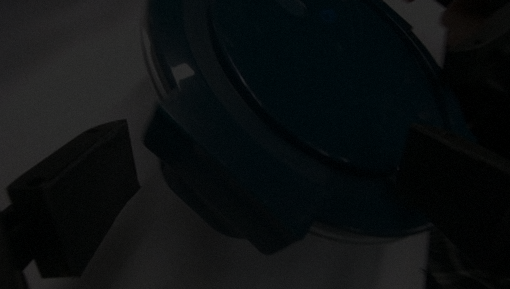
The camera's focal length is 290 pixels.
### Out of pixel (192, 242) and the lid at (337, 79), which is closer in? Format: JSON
{"answer": "lid at (337, 79)"}

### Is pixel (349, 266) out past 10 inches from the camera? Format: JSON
{"answer": false}

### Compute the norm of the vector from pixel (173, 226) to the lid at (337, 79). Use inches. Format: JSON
{"answer_in": 3.6}

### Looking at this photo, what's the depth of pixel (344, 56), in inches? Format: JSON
{"answer_in": 4.2}

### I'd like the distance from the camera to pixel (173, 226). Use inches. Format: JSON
{"answer_in": 4.9}

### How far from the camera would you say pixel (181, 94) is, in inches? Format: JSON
{"answer_in": 2.6}

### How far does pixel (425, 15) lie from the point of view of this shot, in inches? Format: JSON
{"answer_in": 14.8}

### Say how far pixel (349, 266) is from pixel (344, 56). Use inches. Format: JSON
{"answer_in": 4.4}

